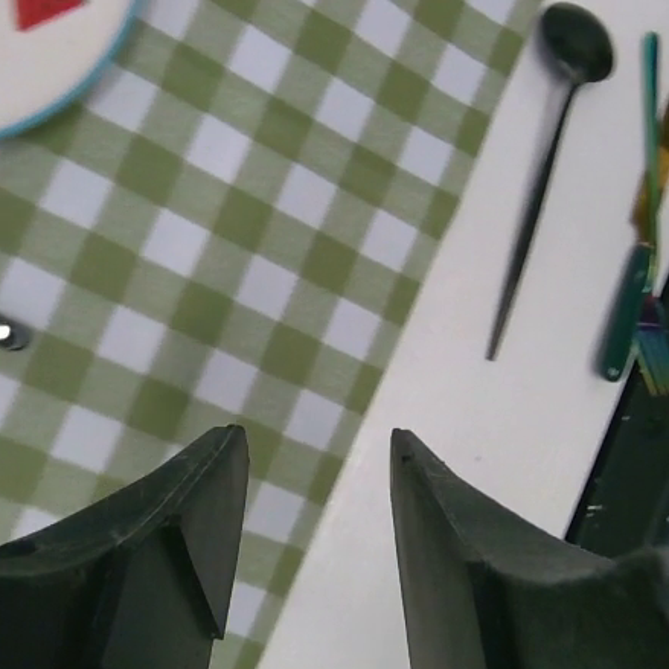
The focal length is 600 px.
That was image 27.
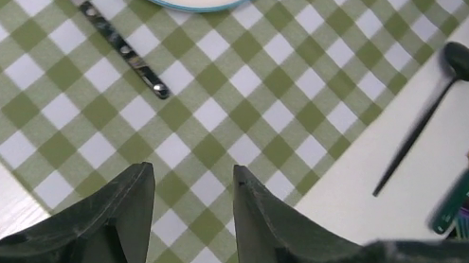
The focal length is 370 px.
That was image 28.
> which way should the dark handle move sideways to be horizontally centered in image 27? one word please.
left
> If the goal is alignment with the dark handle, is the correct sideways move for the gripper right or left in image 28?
left
